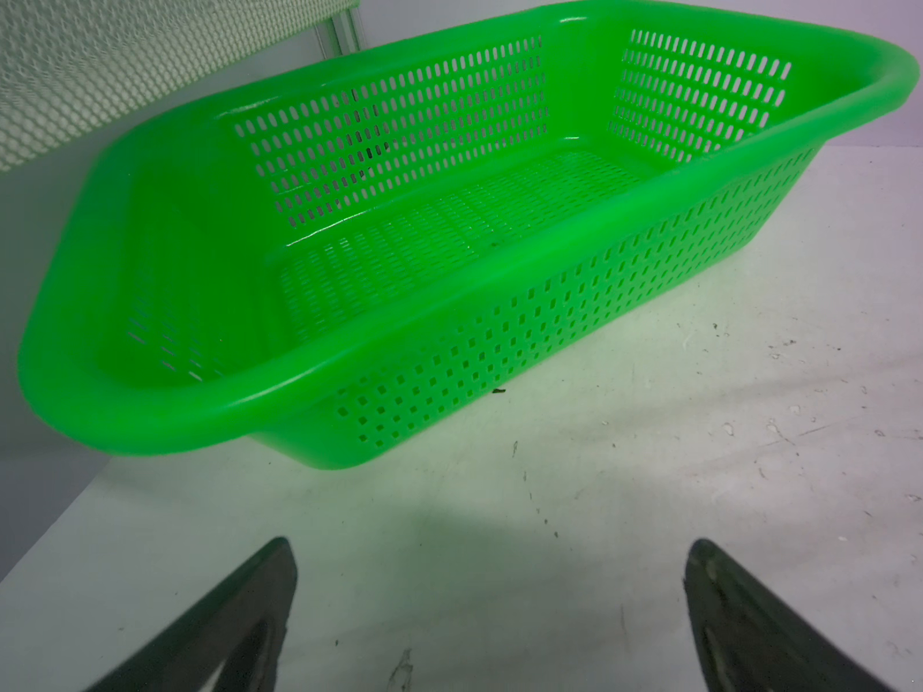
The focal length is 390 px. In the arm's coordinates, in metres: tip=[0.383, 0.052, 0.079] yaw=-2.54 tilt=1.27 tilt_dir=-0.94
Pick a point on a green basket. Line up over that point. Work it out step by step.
Green basket: pixel (370, 359)
Where the gripper would land: (509, 631)
Offset right in the picture: about -0.028 m
Offset up in the picture: about 0.037 m
Picture right, in the arm's axes = (cos(yaw), sin(yaw)) = (cos(-2.54), sin(-2.54)) = (-0.824, -0.566)
Picture up, in the arm's axes = (-sin(yaw), cos(yaw)) = (0.566, -0.824)
Move = offset right * picture right + offset up * picture up = -0.028 * (-0.824, -0.566) + 0.037 * (0.566, -0.824) = (0.044, -0.015) m
New position = tip + move = (0.383, 0.052) + (0.044, -0.015) = (0.427, 0.037) m
Distance to move = sqrt(0.044^2 + (-0.015)^2) = 0.046 m
Lined up to begin with (within 0.02 m)? 0.046 >= 0.02, so no
